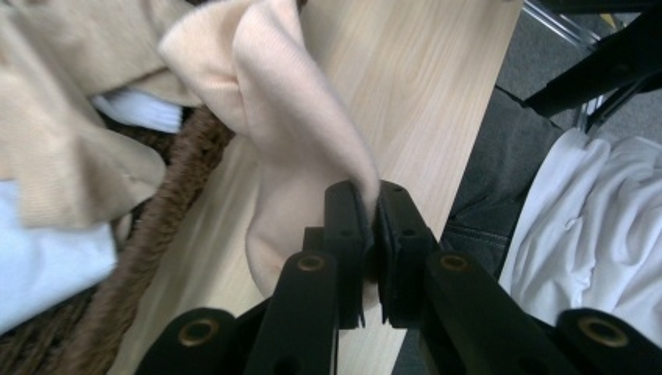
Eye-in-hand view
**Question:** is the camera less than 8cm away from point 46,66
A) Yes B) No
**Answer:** B)

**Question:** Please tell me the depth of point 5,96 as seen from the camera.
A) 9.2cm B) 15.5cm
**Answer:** B)

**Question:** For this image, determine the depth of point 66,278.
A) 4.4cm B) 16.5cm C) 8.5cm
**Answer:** B)

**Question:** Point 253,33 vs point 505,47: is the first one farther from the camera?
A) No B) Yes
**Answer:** A)

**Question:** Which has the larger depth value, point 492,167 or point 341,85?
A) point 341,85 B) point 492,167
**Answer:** B)

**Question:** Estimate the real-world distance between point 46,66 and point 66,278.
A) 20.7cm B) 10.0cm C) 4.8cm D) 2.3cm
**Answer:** B)

